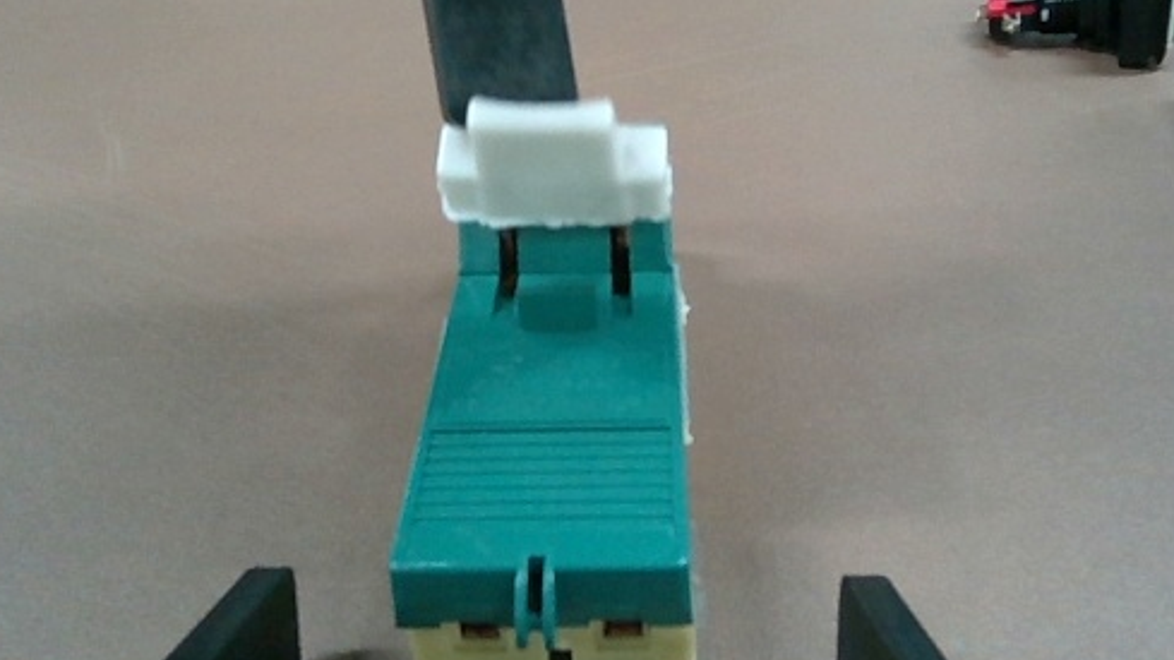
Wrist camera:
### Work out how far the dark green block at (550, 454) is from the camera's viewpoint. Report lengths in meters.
about 0.15 m

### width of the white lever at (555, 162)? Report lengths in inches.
about 1 in

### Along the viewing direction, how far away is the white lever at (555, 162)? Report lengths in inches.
about 7 in

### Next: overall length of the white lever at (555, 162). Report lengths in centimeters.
about 4 cm

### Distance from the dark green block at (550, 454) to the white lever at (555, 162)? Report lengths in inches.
about 2 in

